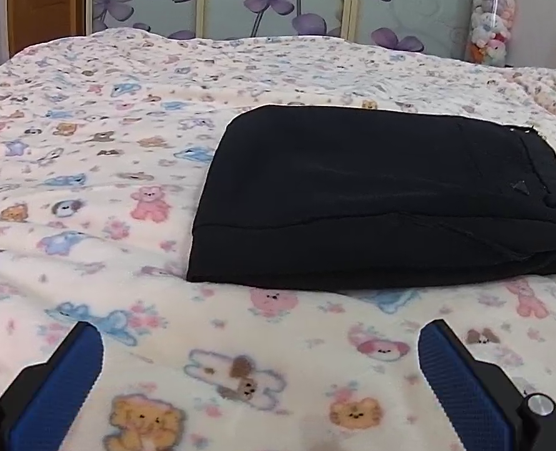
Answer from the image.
1. camera to pixel <550, 261> distance pls
25.1 cm
2. camera to pixel <233, 228> distance pls
24.6 cm
3. camera to pixel <102, 132> distance pls
43.1 cm
4. camera to pixel <455, 340> distance pls
9.5 cm
